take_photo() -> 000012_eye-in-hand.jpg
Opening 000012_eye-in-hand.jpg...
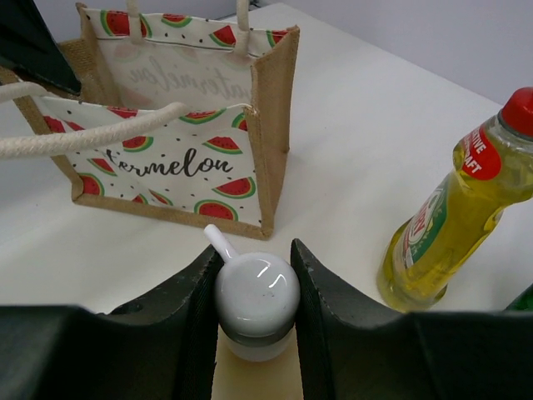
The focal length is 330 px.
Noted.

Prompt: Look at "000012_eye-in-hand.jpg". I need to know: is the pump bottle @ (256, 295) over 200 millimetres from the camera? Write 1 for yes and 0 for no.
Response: 0

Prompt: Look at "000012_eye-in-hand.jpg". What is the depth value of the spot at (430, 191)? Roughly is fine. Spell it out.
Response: three hundred eighty-two millimetres

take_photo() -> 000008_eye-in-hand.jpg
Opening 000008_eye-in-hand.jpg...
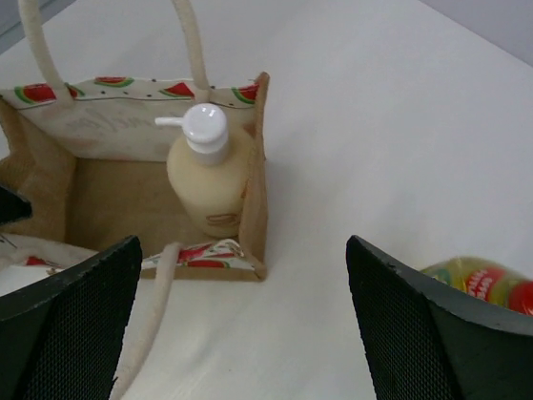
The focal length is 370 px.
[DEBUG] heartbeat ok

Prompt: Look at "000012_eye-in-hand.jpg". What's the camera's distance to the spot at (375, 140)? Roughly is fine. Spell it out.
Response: four hundred thirty-seven millimetres

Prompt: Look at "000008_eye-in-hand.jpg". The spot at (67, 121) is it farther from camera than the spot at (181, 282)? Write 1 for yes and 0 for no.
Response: 0

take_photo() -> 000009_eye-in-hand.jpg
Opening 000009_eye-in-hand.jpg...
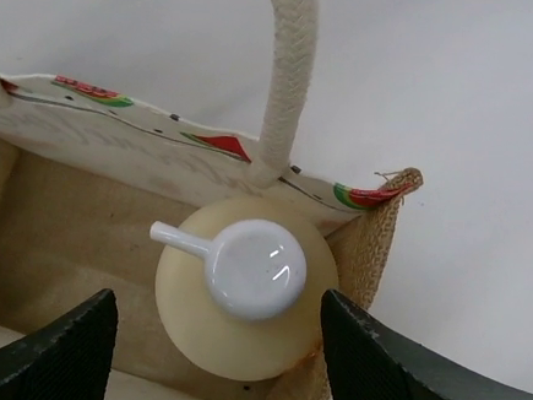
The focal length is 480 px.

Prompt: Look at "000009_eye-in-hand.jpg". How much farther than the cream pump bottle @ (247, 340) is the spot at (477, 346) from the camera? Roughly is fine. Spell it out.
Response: one hundred twenty-nine millimetres

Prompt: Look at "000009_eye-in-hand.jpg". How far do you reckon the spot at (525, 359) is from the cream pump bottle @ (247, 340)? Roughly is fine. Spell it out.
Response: two hundred nineteen millimetres

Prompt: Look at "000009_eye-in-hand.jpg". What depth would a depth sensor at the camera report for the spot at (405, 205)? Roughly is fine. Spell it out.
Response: three hundred twenty-five millimetres

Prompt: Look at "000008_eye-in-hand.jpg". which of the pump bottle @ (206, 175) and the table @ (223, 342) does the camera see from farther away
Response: the table

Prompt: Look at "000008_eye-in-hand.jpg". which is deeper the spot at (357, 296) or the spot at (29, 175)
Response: the spot at (29, 175)

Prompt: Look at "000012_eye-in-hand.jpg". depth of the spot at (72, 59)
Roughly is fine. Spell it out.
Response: two hundred eighty-two millimetres

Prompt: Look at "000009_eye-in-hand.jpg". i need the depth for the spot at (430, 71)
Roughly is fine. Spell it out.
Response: three hundred fifty millimetres

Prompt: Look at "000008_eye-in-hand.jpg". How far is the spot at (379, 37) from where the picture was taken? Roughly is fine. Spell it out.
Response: four hundred eighty-four millimetres

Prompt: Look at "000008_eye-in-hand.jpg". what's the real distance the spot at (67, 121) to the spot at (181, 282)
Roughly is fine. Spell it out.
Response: one hundred eighty-five millimetres

